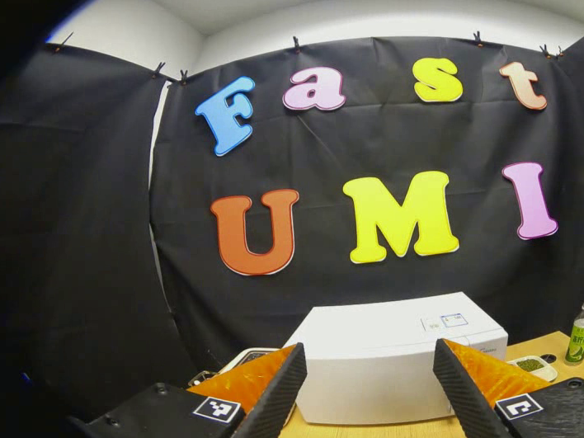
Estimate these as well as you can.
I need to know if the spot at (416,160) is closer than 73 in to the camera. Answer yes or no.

yes

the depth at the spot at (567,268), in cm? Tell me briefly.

The estimated depth of the spot at (567,268) from the camera is 53.1 cm.

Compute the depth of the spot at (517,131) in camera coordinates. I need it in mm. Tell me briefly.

Looking through the camera, the spot at (517,131) is about 660 mm away.

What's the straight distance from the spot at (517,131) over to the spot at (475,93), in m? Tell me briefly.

The straight-line distance between the spot at (517,131) and the spot at (475,93) is 0.242 m.

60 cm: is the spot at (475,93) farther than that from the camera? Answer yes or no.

yes

